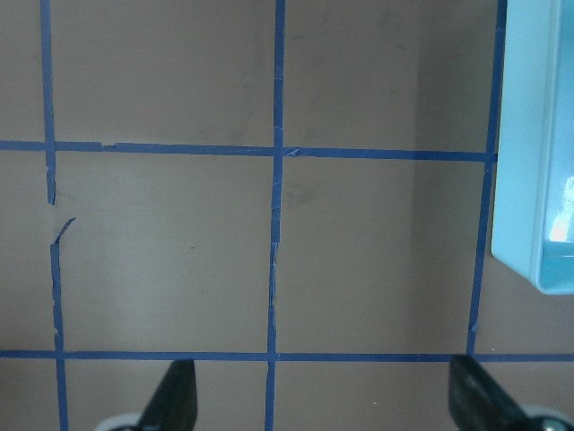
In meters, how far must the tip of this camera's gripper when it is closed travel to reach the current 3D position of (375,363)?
0.37

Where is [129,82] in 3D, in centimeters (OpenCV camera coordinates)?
(-16.9, -14.2, 44.2)

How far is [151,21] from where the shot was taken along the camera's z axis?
434 millimetres

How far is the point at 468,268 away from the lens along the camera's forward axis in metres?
0.49

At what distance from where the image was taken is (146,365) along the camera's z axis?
49.0 cm

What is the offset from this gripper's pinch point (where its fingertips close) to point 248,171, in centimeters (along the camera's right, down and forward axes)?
(-5.6, -10.6, 30.0)

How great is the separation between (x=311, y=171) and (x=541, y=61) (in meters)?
0.24

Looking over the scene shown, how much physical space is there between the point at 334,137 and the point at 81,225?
0.976 ft

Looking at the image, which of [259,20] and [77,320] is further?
[77,320]

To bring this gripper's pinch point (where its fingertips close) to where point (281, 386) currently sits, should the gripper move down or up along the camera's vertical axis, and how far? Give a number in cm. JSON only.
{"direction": "down", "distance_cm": 14.7}

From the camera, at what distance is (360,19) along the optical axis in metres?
0.44

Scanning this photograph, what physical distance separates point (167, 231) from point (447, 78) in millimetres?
350

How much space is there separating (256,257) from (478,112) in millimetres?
295

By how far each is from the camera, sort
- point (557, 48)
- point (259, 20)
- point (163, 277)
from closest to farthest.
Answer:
1. point (557, 48)
2. point (259, 20)
3. point (163, 277)

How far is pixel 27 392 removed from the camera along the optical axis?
1.607 feet

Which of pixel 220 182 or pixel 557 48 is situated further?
pixel 220 182

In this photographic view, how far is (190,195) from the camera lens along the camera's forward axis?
46.2 cm

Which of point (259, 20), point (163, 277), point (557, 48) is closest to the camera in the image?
point (557, 48)

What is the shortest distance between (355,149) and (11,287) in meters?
0.42

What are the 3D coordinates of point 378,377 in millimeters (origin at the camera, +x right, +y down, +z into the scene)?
(107, 195, 502)

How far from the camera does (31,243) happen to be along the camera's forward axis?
0.46 metres

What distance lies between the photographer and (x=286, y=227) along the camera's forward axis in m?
0.47

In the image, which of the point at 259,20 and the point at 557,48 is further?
the point at 259,20

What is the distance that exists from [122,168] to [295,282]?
0.23m

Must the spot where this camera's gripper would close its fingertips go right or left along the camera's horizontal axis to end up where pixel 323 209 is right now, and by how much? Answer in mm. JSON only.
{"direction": "right", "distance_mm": 27}

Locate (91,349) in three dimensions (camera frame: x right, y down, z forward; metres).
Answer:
(-0.230, 0.156, 0.484)

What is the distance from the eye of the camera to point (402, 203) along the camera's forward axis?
47.2 centimetres
